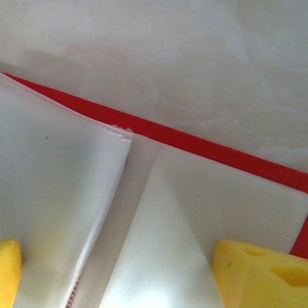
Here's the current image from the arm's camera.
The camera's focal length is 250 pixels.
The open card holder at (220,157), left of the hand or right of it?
right
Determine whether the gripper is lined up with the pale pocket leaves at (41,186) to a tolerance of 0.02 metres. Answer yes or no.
no
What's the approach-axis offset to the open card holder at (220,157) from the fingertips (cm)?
approx. 1.2 centimetres
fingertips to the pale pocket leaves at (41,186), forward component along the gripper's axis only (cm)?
approx. 0.8 centimetres
